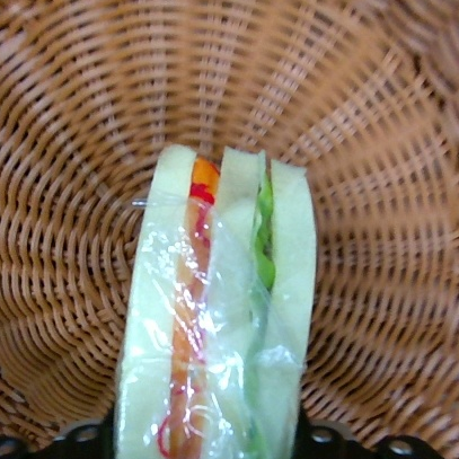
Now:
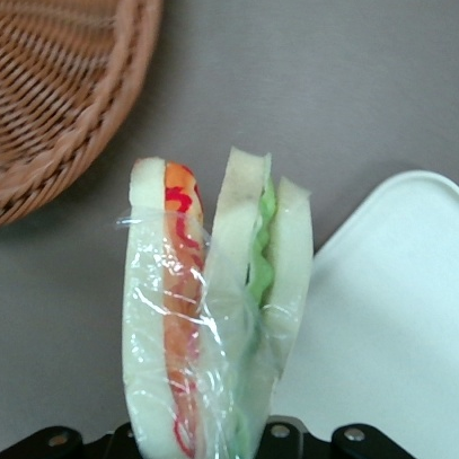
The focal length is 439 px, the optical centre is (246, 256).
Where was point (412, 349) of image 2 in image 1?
out of view
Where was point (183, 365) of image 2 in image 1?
moved
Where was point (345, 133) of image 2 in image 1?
out of view
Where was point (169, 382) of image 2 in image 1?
moved
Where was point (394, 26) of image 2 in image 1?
out of view
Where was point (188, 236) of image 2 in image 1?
moved
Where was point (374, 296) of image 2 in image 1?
out of view
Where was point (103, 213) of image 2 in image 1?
out of view
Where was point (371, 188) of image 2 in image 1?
out of view
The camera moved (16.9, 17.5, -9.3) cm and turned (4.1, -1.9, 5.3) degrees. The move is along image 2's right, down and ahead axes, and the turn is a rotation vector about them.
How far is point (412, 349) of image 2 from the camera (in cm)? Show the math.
Match in image 1: out of view, so can't triangulate
Depth ≈ 29.4 cm
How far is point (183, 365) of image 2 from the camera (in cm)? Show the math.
Match in image 1: it moved, so can't triangulate
Depth ≈ 11.0 cm
